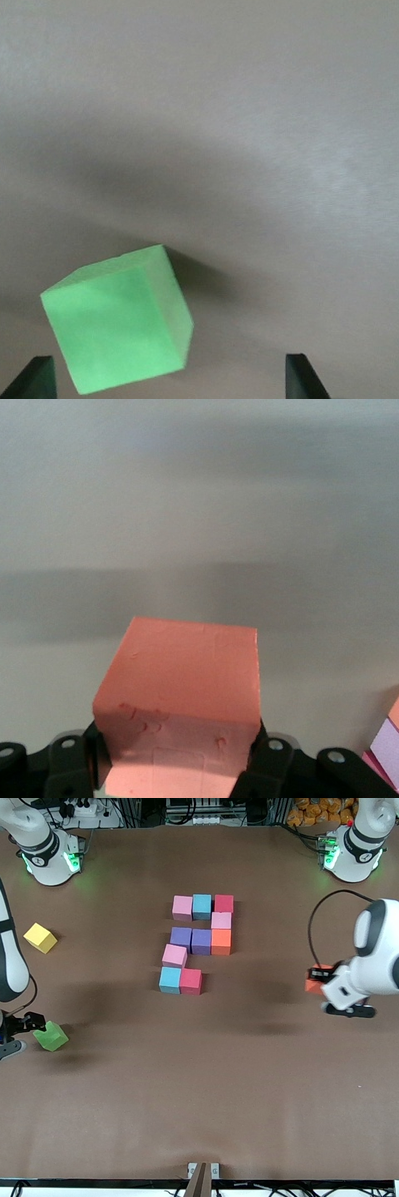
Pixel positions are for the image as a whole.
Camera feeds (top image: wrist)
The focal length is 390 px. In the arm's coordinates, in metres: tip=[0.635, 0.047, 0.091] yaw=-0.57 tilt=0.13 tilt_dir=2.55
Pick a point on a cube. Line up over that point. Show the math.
Cube: pixel (118, 319)
Where the gripper would land: (197, 293)
Error right in the image ≈ -0.033 m
Error up in the image ≈ 0.005 m (as if seen from straight overhead; perspective puts the point's pixel below the landing spot)
Image right, in the arm's axes = (cos(yaw), sin(yaw)) = (cos(-0.57), sin(-0.57)) = (0.842, -0.540)
Image up, in the arm's axes = (-sin(yaw), cos(yaw)) = (0.540, 0.842)
Move = error right × image right + error up × image up = -0.033 × (0.842, -0.540) + 0.005 × (0.540, 0.842) = (-0.025, 0.022) m
Target = tip + move = (0.635, 0.047) + (-0.025, 0.022) = (0.610, 0.069) m
Length of the move = √((-0.025)² + 0.022²) = 0.033 m
Lined up already (within 0.02 m)? 0.033 ≥ 0.02, so no
